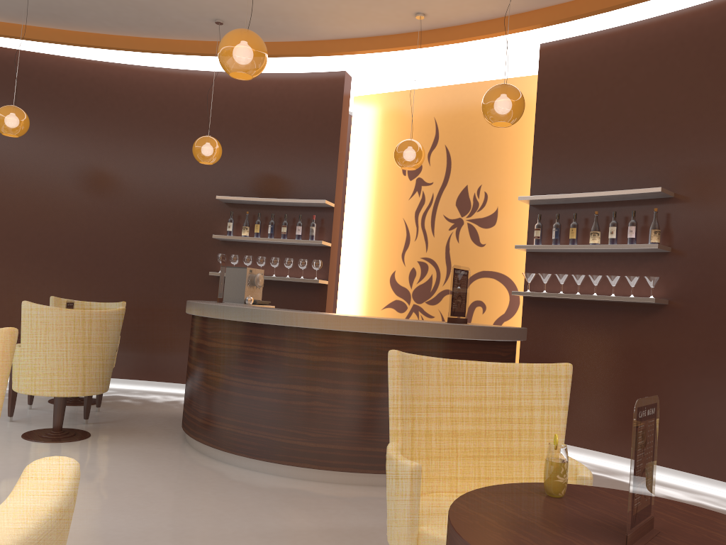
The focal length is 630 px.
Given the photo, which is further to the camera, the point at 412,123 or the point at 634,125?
the point at 412,123

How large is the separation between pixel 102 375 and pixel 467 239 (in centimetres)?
405

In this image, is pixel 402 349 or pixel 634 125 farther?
pixel 634 125

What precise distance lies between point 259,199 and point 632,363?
4.16 meters

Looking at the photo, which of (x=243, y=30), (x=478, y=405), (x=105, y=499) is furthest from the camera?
(x=243, y=30)

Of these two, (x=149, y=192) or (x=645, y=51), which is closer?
(x=645, y=51)

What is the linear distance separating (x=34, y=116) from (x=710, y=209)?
7055 millimetres

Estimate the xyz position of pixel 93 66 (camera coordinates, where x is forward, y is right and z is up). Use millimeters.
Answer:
(7418, -3183, 2430)

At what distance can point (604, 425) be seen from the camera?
5.31 meters

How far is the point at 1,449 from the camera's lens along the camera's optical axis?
4296 mm

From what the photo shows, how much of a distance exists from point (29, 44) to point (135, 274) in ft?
9.60

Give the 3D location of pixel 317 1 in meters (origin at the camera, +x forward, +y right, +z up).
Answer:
(5.95, -0.43, 2.56)

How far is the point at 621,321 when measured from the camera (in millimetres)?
5286

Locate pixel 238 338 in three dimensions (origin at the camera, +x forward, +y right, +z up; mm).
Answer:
(4383, -867, -462)

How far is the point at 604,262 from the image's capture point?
5.44 metres

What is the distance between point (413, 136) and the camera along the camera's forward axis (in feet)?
24.6

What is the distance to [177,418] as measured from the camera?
229 inches

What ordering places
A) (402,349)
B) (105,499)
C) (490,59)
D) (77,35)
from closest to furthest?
(105,499) → (402,349) → (490,59) → (77,35)

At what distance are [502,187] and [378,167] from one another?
1603 millimetres

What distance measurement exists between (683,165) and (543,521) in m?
4.32

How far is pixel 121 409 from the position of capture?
600 centimetres

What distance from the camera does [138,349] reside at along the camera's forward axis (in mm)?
7320

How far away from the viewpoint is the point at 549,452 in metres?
1.80
